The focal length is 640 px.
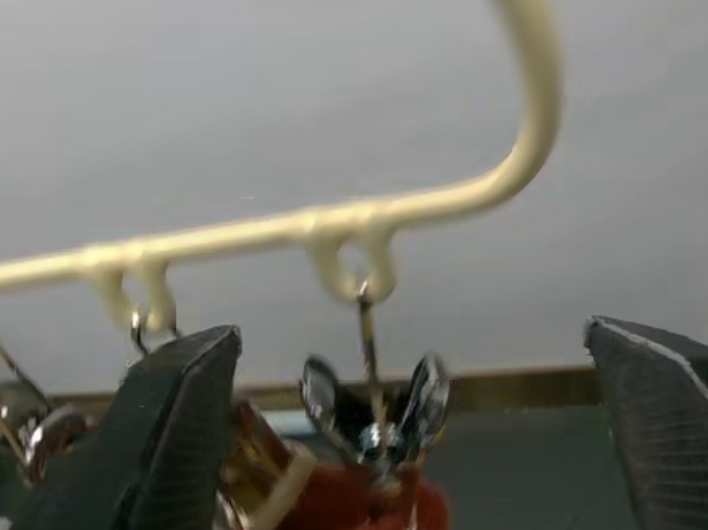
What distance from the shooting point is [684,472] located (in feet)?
0.25

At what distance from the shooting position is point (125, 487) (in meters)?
0.06

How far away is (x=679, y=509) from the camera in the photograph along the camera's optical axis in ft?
0.25

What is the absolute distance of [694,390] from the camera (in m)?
0.07

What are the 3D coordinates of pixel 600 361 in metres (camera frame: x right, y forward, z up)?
(0.041, 0.105, -0.016)

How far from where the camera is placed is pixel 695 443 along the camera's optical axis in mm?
73

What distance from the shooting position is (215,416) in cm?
9.0

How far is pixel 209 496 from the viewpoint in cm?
8.4

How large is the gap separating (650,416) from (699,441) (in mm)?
12

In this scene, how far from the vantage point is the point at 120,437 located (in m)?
0.07

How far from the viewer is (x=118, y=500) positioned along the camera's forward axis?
0.204ft

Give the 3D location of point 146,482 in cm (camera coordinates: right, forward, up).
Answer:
(-2.2, 6.5, -2.3)

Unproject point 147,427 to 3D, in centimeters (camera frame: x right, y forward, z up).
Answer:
(-2.3, 7.1, -1.8)
